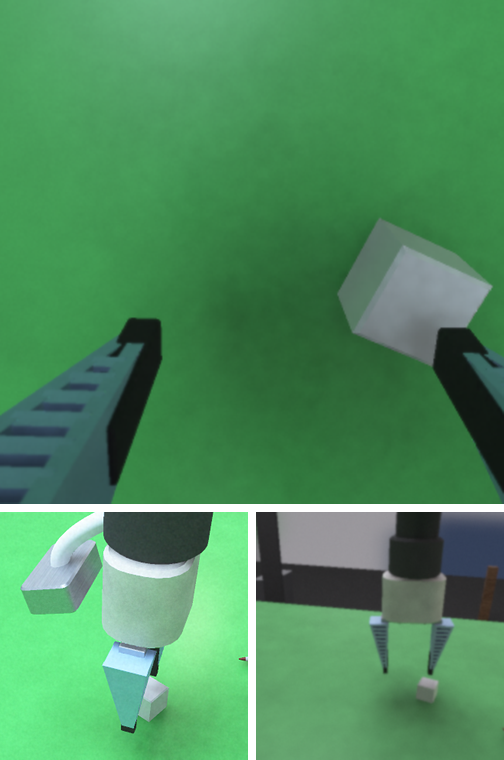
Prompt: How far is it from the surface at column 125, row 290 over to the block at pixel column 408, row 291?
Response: approximately 8.6 centimeters

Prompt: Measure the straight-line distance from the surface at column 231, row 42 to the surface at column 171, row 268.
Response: approximately 7.0 centimeters

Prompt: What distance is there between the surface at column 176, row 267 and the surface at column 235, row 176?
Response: approximately 3.4 centimeters

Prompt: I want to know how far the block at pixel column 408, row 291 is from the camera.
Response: approximately 13.2 centimeters

